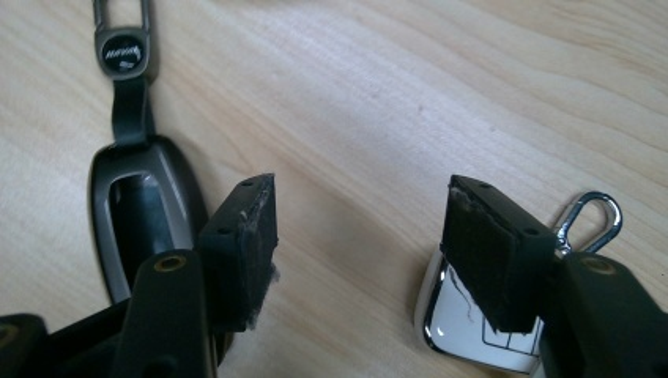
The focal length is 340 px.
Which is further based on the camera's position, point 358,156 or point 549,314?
point 358,156

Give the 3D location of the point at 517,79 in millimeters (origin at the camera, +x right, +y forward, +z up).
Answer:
(82, 151, 48)

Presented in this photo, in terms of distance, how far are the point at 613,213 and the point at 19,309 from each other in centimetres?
24.7

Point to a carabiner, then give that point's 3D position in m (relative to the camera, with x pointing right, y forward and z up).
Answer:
[588,213], at (0.113, 0.151, -0.011)

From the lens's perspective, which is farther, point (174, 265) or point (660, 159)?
point (660, 159)

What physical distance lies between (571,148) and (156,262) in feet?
0.549

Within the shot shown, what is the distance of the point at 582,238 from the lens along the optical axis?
5.91 inches

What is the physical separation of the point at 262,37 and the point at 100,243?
0.100 metres

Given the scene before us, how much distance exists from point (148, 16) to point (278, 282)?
0.388 ft

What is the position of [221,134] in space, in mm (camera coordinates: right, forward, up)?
(-45, 139, 22)

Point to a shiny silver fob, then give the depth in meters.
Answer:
(460,323), 0.135 meters

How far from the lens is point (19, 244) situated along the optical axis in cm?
13.0

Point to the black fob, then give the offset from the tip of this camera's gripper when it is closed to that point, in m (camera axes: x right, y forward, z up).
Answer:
(142,196), offset (-0.077, 0.010, 0.004)

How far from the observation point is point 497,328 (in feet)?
0.243

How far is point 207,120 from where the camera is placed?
13.9cm

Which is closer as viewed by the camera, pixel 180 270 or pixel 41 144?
pixel 180 270

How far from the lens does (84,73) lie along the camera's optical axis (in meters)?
0.136

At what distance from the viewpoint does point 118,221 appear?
120 millimetres

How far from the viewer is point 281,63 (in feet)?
0.467

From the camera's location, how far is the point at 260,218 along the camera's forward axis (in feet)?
0.278
